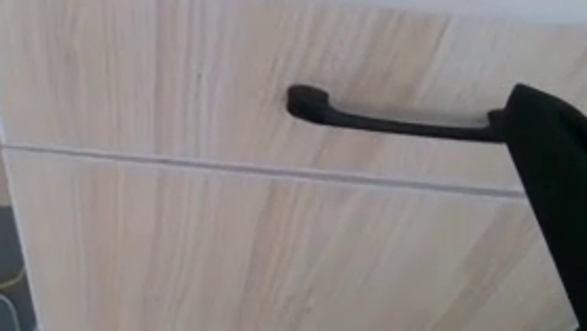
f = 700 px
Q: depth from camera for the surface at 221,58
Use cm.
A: 34.2cm
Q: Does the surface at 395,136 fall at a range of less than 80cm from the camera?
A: yes
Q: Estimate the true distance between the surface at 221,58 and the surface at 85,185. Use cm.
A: 13.5cm
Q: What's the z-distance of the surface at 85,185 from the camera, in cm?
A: 41.7cm
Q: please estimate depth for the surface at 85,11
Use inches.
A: 12.5in
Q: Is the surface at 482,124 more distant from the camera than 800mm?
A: no
